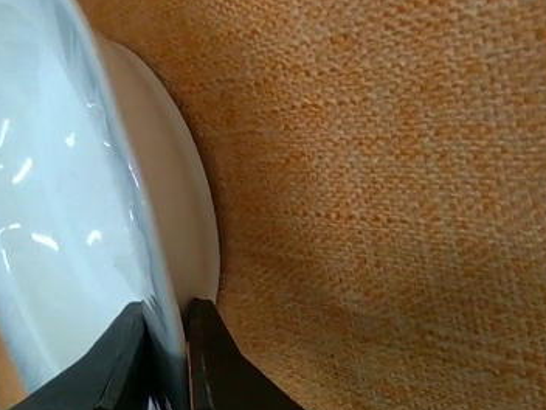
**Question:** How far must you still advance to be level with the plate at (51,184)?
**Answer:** 2.7 in more.

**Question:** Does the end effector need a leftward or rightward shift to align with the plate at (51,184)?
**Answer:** Should be left.

